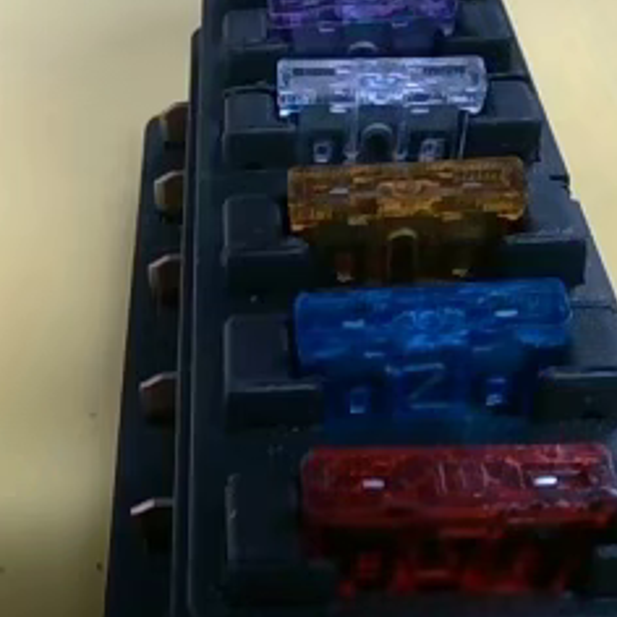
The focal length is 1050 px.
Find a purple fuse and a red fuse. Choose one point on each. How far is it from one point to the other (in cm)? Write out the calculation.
Purple fuse: at (396, 14), depth ≈ 12.2 cm
Red fuse: at (409, 518), depth ≈ 7.2 cm
Gap in the image plane ≈ 5.4 cm
Depth gap = 12.2 - 7.2 = 5.0 cm
Total distance = √(gap in the image plane² + depth gap²) = √(5.4² + 5.0²) = 7.4 cm
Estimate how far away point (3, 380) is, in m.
0.123
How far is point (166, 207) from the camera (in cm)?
13.1
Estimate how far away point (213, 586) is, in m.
0.075
